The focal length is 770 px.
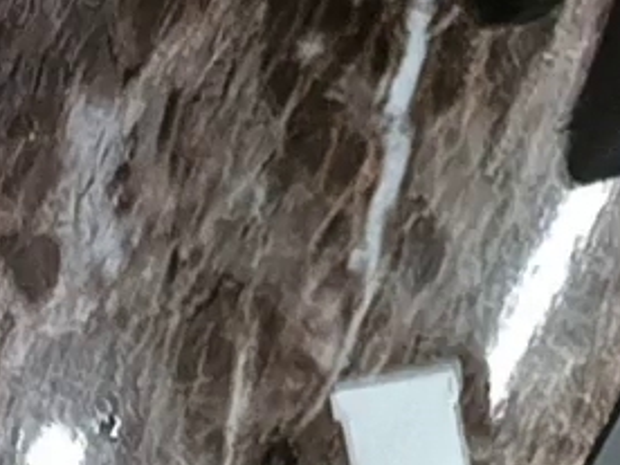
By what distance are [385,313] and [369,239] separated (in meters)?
0.02

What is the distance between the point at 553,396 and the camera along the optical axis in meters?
0.16

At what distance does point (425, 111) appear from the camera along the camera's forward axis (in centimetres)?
16.2

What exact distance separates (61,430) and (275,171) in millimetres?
75

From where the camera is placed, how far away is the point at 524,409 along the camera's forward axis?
0.16m

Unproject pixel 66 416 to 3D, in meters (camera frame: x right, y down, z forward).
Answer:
(-0.054, 0.041, 0.163)

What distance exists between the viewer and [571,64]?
162 millimetres

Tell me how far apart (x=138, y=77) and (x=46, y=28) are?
25mm

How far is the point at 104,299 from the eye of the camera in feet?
0.53

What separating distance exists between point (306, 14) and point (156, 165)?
0.05m

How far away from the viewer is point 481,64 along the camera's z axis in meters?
0.16

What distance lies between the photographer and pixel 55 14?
16.2cm

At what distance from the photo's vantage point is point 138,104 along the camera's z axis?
0.16m

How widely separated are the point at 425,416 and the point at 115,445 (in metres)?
0.07

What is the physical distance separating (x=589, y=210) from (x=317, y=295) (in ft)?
0.20

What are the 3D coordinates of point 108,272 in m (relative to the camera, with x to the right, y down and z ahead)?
(-0.043, 0.009, 0.163)

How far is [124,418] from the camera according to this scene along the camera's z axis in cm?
16.3

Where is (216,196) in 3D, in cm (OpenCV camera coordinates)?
(-2.0, -0.7, 16.2)
